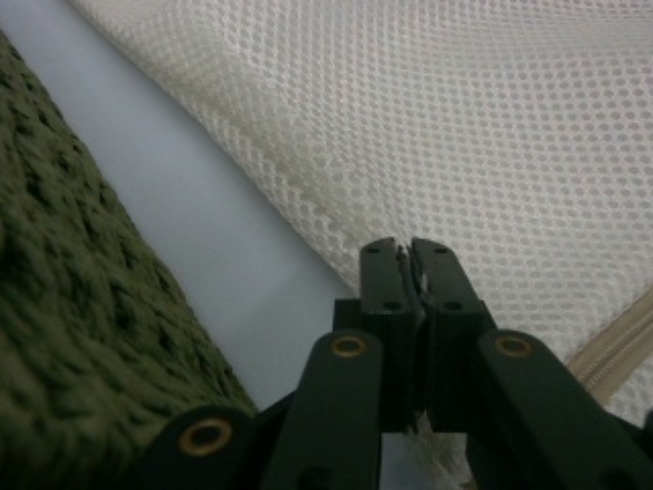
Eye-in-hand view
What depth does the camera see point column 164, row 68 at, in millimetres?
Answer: The camera is 178 millimetres from point column 164, row 68.
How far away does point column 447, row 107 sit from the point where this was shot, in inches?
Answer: Its depth is about 6.6 inches.
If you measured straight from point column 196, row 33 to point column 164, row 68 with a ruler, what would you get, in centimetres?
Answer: That's roughly 1.9 centimetres.
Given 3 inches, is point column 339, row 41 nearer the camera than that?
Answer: No
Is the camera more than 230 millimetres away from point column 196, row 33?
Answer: No
